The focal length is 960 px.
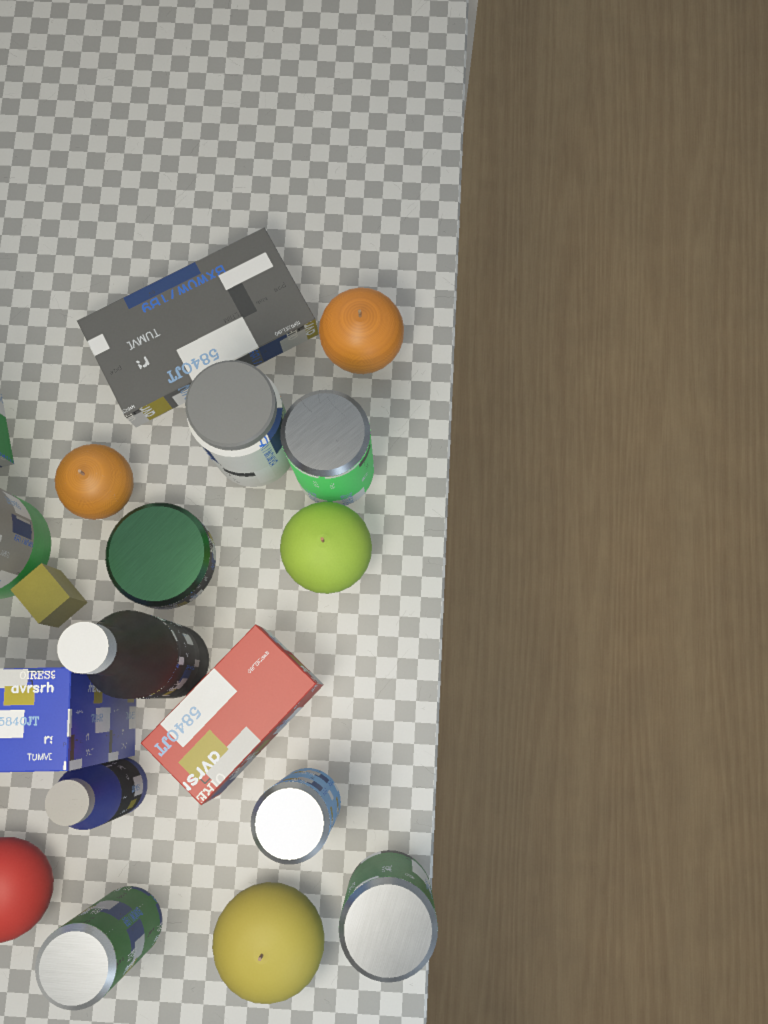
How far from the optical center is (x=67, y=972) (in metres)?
0.621

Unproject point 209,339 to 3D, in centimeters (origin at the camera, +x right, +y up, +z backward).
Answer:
(-14.6, 14.4, -80.4)

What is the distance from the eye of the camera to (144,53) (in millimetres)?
896

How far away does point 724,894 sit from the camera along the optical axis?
4.449 ft

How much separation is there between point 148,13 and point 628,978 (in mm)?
1324

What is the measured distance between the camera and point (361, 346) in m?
0.777

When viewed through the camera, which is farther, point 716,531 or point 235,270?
point 716,531

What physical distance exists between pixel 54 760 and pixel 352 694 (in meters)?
0.250

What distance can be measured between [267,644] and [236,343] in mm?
258

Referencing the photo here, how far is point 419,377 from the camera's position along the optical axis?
0.834 meters

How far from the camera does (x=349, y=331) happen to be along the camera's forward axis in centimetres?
77.5

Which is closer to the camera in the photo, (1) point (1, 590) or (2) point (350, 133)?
(1) point (1, 590)

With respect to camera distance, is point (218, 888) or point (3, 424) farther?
point (3, 424)

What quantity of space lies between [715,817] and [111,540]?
3.305ft

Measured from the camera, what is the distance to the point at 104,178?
87.3cm

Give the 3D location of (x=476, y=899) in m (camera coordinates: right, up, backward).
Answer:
(0.131, -0.548, -1.359)

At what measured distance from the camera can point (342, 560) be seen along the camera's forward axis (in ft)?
2.430
